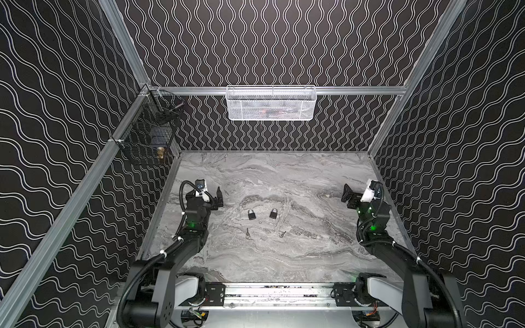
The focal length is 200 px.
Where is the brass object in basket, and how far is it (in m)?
(160, 150), 0.820 m
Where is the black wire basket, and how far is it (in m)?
(149, 134), 0.920 m
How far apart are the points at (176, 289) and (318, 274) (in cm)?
53.2
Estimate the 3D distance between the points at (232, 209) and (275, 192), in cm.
23.5
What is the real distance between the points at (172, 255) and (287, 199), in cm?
62.3
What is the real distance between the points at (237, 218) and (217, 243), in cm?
14.3
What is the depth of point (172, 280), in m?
0.45
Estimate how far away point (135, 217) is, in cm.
86.9
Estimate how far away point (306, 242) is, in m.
0.89
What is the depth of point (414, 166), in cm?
127.4
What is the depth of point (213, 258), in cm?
84.8
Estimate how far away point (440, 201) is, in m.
0.76
